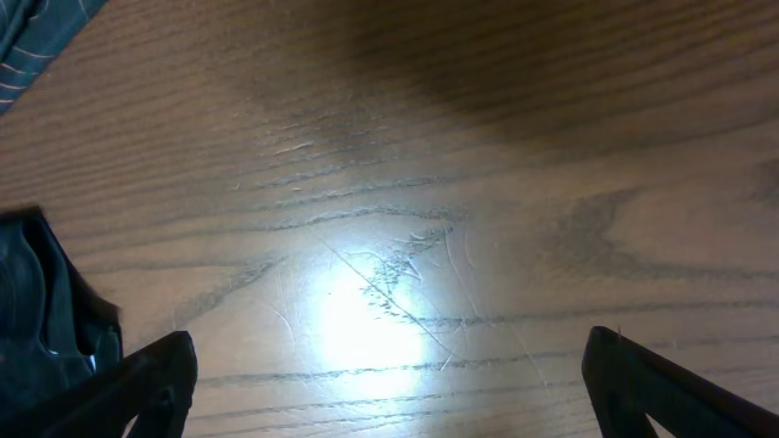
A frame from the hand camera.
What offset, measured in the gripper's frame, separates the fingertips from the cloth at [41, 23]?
Left by 14.4 centimeters, then up by 7.7 centimeters, then forward by 10.9 centimeters.

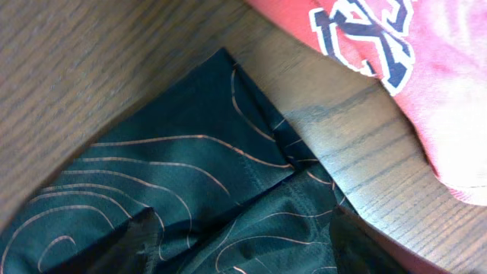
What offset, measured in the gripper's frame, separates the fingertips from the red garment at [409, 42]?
Right by 7.9 centimeters, then up by 6.3 centimeters, then forward by 5.2 centimeters.

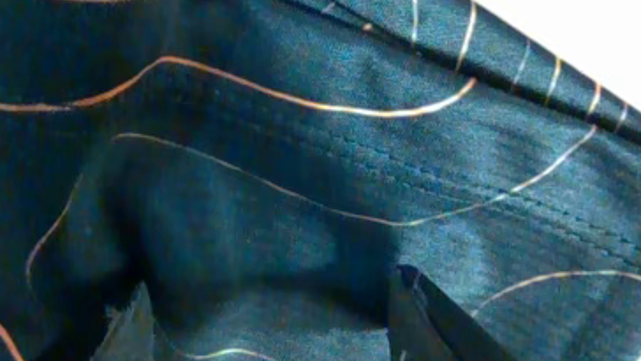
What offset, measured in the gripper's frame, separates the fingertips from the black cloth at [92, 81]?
Left by 2.6 centimeters, then up by 3.9 centimeters, then forward by 0.7 centimeters.

